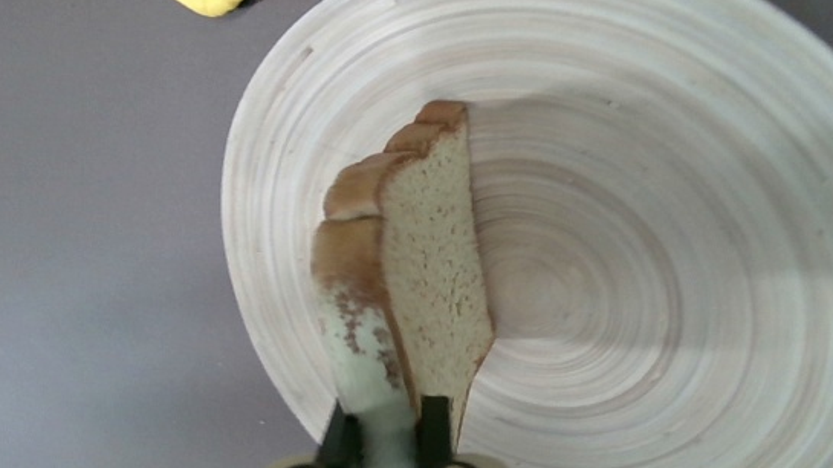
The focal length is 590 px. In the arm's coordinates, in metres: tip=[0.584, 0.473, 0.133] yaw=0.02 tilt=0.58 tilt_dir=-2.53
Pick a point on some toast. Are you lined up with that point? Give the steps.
Toast: at (430, 257)
Going straight down, the gripper lands at: (460, 342)
Error right in the image ≈ -0.003 m
Error up in the image ≈ 0.039 m
Image right, in the arm's axes = (cos(yaw), sin(yaw)) = (cos(0.02), sin(0.02)) = (1.000, 0.020)
Image up, in the arm's axes = (-sin(yaw), cos(yaw)) = (-0.020, 1.000)
Move = error right × image right + error up × image up = -0.003 × (1.000, 0.020) + 0.039 × (-0.020, 1.000) = (-0.004, 0.039) m
Goal = tip + move = (0.584, 0.473) + (-0.004, 0.039) = (0.580, 0.512) m
Length of the move = √((-0.004)² + 0.039²) = 0.039 m
Lined up (within 0.02 m)? 0.039 ≥ 0.02, so no
